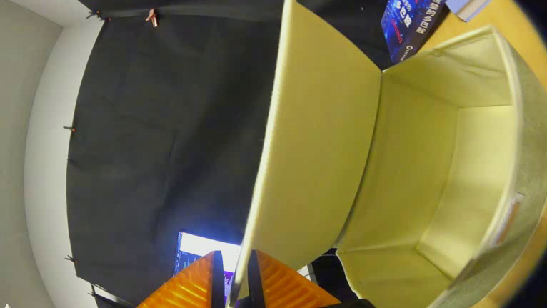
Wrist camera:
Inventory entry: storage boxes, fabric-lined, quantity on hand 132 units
Q1. Looking at this photo, what's the depth of the point at (109, 281)? I need it in centimetres. Just the number.
A1. 113.1

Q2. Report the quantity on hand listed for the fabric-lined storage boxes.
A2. The quantity on hand is 132 units.

Q3. depth check: the point at (148, 204) beyond the lit screen at (200, 246)? True or false?
A3. True.

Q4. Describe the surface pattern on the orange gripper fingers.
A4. Parallel ridges

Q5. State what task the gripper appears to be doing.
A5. The gripper seems to be handling the lid or flap of an open, pale yellow-lined container.

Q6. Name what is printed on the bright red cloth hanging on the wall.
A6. The cloth hanging on the wall is black, not bright red, and no print is visible on it.

